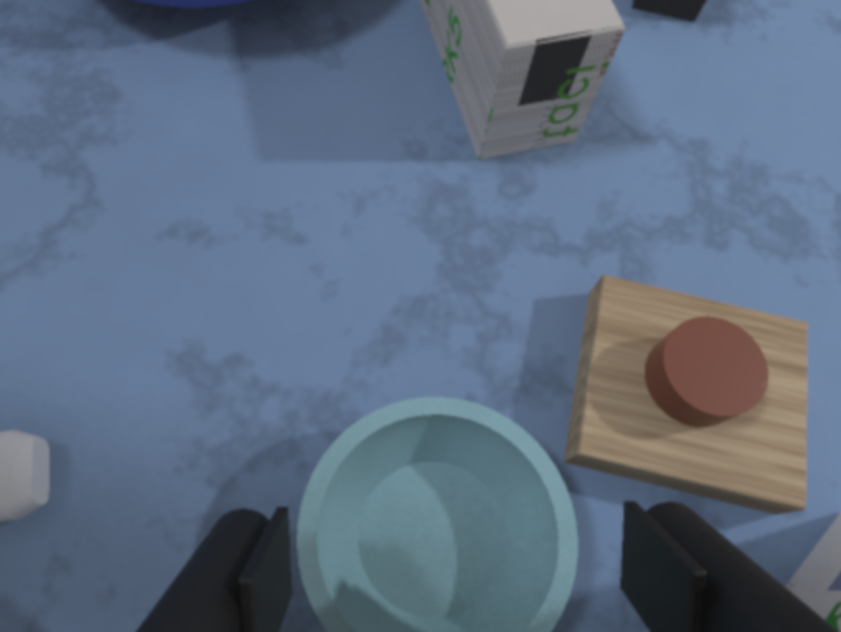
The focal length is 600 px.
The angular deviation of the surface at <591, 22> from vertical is 88°.
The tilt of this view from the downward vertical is 25°.
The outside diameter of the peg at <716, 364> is 2.8 cm.
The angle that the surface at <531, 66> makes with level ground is 90°.
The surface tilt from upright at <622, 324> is 90°.
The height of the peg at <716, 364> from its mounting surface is 1.2 cm.
